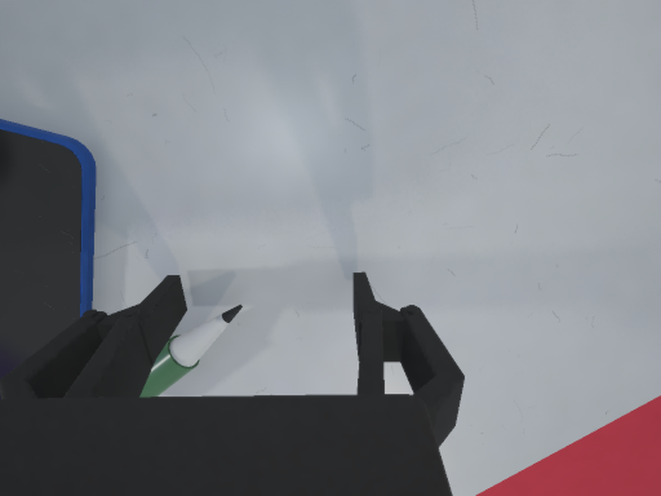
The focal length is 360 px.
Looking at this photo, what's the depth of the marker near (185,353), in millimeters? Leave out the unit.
169
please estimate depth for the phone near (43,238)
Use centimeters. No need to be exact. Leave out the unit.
15
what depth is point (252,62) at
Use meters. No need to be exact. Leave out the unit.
0.14
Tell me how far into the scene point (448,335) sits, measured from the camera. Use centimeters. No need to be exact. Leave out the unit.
19
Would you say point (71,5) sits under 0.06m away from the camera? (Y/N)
N
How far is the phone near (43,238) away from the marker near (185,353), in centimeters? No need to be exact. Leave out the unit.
8
